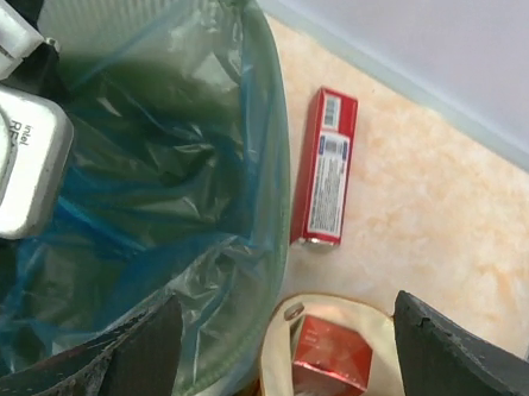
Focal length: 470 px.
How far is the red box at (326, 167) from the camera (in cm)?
56.4
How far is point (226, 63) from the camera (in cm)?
25.1
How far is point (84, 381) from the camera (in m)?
0.08
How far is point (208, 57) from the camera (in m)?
0.26
